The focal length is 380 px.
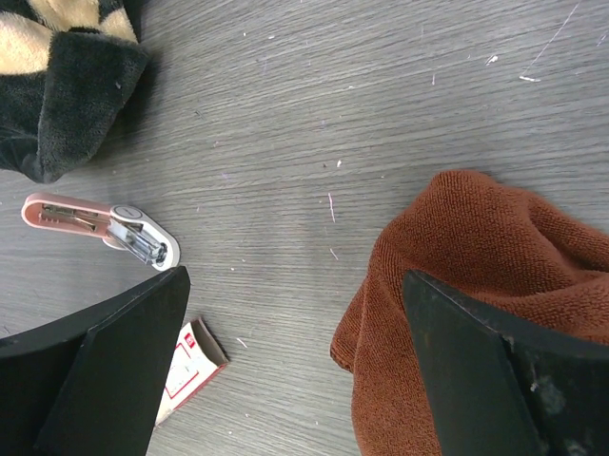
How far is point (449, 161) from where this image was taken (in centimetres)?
17.9

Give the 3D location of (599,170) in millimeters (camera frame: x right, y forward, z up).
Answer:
(121, 150, 25)

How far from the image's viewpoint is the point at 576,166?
0.504ft

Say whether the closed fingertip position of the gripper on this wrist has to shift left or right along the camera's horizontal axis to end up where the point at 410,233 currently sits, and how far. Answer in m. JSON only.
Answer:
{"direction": "right", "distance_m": 0.050}

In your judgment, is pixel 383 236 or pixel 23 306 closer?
pixel 383 236

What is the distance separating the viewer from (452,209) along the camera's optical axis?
0.494 feet

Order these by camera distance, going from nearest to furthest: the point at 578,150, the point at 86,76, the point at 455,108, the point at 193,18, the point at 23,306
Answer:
1. the point at 578,150
2. the point at 455,108
3. the point at 86,76
4. the point at 193,18
5. the point at 23,306

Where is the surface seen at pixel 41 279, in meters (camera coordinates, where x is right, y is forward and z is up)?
(-0.275, 0.394, -0.051)

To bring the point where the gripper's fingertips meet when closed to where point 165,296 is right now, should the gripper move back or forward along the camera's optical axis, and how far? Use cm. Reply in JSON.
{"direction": "back", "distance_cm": 2.3}

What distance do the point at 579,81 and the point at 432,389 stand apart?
137 mm

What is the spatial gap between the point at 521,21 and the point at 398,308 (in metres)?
0.14

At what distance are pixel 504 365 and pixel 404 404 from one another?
9.4 centimetres

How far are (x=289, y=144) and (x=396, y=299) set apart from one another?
11.4 cm

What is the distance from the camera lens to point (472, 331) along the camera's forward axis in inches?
3.60

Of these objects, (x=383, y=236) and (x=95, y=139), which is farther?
(x=95, y=139)

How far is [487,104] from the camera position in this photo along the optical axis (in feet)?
0.55

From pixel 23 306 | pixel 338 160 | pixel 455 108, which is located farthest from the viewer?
pixel 23 306

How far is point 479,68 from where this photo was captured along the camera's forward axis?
0.17 m

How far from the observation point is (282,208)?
9.07 inches

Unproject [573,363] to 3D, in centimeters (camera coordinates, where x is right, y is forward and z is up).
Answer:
(4.3, 5.8, -2.1)

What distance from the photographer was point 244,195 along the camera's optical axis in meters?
0.24

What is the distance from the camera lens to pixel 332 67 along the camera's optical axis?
0.21m

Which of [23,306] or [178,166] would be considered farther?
[23,306]

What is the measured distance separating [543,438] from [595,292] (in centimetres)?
7.3

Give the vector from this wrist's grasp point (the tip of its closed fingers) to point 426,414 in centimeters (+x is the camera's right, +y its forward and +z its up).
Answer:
(5.5, 0.5, -5.8)

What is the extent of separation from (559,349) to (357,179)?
0.14m

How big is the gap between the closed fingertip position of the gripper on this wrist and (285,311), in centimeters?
9.1
